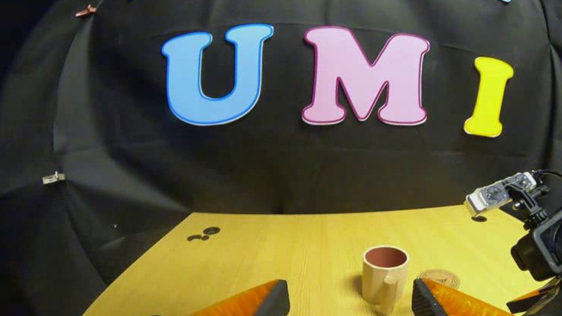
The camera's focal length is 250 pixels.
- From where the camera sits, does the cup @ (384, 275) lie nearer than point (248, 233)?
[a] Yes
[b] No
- [a] Yes
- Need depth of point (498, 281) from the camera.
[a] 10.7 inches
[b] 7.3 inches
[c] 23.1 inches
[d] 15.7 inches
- [a] 10.7 inches
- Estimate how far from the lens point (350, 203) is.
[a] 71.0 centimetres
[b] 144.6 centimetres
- [a] 71.0 centimetres
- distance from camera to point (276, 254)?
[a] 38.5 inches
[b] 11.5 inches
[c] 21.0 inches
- [c] 21.0 inches
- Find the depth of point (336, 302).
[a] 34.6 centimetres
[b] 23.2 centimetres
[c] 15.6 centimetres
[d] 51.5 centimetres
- [a] 34.6 centimetres
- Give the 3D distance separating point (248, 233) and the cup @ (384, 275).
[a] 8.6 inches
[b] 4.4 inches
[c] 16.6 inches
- [c] 16.6 inches
